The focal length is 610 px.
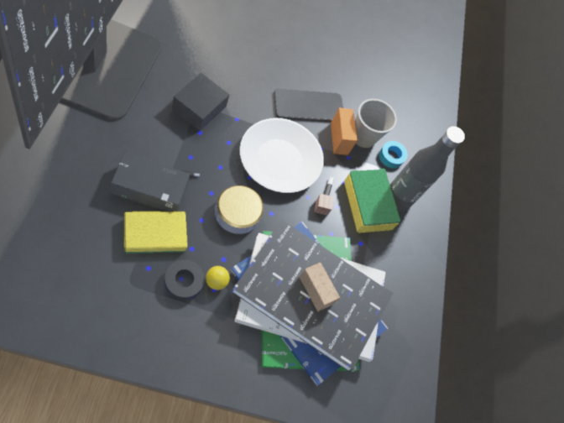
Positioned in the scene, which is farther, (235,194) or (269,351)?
(235,194)

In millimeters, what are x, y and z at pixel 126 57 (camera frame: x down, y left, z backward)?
(-306, 309, -1197)

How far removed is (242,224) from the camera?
107.0 cm

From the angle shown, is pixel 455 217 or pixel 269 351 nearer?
pixel 269 351

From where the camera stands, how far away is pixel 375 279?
1086 mm

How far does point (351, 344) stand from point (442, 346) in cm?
59.8

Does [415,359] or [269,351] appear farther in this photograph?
[415,359]

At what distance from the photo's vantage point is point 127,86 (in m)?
1.168

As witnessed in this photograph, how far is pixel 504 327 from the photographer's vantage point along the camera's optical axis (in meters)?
1.267

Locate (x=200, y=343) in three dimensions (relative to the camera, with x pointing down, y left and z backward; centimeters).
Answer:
(21.8, 13.5, -99.8)

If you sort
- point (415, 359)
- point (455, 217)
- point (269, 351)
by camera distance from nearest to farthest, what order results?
point (269, 351) → point (415, 359) → point (455, 217)

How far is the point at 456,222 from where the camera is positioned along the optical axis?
165.6 cm

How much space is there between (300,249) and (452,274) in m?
0.670

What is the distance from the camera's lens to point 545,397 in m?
1.073

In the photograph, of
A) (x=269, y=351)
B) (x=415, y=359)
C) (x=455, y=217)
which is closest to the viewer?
(x=269, y=351)

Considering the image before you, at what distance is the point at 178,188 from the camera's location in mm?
1065

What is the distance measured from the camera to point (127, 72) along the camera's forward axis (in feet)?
3.879

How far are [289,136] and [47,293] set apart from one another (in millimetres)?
539

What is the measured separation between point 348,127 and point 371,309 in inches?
14.30

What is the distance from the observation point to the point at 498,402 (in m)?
1.211

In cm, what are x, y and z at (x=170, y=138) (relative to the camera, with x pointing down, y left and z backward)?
(-14.0, 21.2, -115.3)

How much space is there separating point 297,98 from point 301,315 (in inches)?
18.69

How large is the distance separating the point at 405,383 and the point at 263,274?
1.016ft
